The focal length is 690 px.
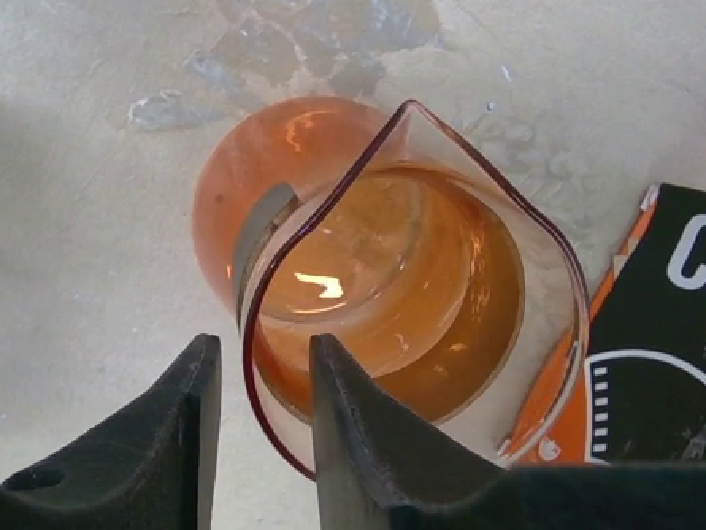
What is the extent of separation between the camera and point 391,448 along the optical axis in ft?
0.277

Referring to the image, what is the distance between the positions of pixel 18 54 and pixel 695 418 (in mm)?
259

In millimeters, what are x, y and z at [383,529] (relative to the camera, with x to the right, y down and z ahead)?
(2, 21, 55)

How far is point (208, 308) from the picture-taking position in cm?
26.2

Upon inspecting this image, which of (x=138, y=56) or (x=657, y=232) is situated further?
(x=657, y=232)

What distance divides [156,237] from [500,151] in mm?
134

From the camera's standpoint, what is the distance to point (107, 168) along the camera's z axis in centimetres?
23.9

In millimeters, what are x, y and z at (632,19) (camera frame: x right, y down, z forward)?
(103, -91, 270)

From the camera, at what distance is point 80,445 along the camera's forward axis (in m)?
0.084

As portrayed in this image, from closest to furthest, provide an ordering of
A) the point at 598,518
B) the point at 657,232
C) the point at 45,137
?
the point at 598,518 → the point at 45,137 → the point at 657,232

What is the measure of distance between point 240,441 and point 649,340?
0.532ft

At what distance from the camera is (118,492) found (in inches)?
2.37

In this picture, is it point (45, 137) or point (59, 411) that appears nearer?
point (45, 137)

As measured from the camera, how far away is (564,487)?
0.035m

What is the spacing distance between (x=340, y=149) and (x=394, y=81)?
3.2 cm

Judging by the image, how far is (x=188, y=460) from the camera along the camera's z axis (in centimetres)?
8.9

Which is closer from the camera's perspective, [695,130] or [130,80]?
[130,80]

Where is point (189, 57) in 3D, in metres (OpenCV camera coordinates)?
(-0.057, -0.072, 0.236)

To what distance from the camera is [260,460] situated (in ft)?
0.933

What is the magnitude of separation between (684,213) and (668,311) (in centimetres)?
3.7

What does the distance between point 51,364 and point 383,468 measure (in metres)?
0.214

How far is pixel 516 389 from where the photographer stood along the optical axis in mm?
300

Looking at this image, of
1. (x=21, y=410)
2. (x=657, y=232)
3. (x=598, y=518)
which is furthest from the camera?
(x=657, y=232)
